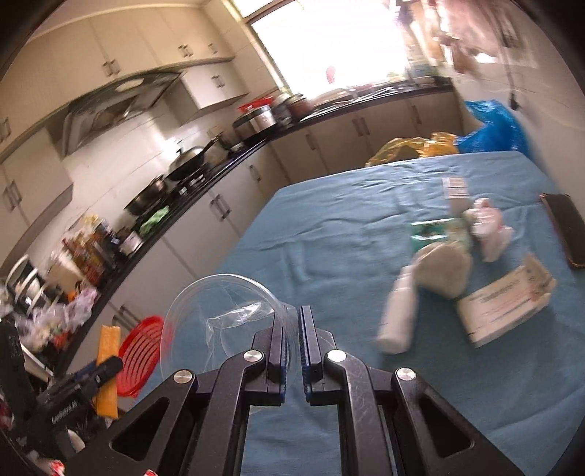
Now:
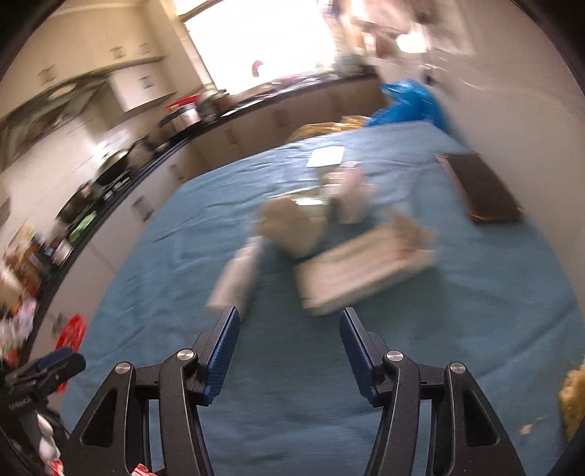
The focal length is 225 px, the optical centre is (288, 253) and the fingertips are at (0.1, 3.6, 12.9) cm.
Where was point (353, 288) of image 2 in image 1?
[503, 325]
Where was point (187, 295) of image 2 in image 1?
[329, 320]
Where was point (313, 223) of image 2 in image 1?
[465, 261]
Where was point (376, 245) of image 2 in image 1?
[515, 286]
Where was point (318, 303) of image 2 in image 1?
[481, 338]
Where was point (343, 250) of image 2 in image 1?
[492, 289]
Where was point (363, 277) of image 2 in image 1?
[508, 315]
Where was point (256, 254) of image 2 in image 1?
[415, 285]
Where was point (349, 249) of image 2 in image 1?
[497, 289]
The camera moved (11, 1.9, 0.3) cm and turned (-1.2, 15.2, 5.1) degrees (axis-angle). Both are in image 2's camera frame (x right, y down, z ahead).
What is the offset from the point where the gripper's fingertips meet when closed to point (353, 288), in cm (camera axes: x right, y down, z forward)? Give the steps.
Same point in image 1: (503, 325)
Lens distortion: too large to triangulate
Estimated depth ≈ 16.9 cm
Right of the camera ≈ 5.1 cm
Down from the camera ≈ 2.8 cm
From the fingertips = (right, down, depth) − fingertips = (5.1, 2.8, 16.9) − (0.1, 3.6, 12.9) = (5.0, -0.8, 4.0) cm
Between the fingers? no
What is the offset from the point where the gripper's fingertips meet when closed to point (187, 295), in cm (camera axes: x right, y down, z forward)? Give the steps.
Same point in image 1: (329, 320)
Lens distortion: too large to triangulate
Estimated depth ≈ 25.3 cm
Right of the camera ≈ -12.4 cm
Down from the camera ≈ 5.2 cm
From the fingertips = (right, down, depth) − fingertips = (-12.4, 5.2, 25.3) − (0.1, 3.6, 12.9) = (-12.5, 1.6, 12.4) cm
Between the fingers? no
